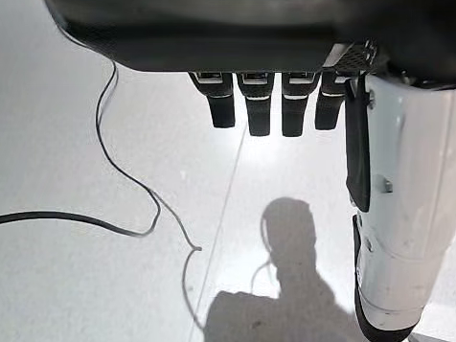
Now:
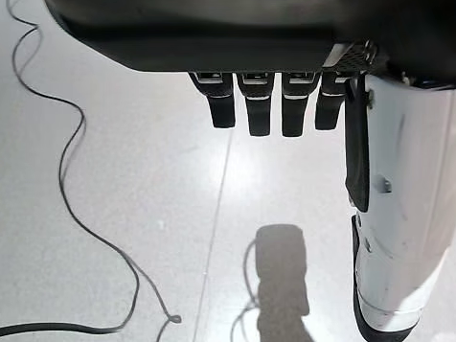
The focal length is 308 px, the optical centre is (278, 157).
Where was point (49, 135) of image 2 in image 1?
[86, 83]
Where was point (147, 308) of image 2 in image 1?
[166, 247]
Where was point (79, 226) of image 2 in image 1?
[113, 167]
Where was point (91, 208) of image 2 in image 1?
[121, 154]
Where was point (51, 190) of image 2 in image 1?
[88, 133]
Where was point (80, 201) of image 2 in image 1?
[112, 147]
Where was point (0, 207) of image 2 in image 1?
[42, 145]
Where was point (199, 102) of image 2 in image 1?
hidden
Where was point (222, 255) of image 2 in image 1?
[236, 209]
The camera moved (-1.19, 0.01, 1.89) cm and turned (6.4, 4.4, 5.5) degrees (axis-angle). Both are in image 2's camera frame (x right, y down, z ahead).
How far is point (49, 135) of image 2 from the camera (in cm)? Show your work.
Same point in image 1: (86, 83)
Lens distortion: small
With the camera's turn undone = (86, 83) rotated by (-6.4, -4.4, -5.5) degrees = (50, 136)
Parallax in x = 50 - 49 = 1 px, too small to triangulate
Depth by eye ≈ 62.1 cm
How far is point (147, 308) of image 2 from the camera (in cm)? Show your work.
Same point in image 1: (166, 247)
Lens distortion: small
With the camera's turn undone = (166, 247) rotated by (-6.4, -4.4, -5.5) degrees = (145, 302)
Parallax in y = 302 - 308 = -6 px, too small to triangulate
Depth by eye ≈ 46.7 cm
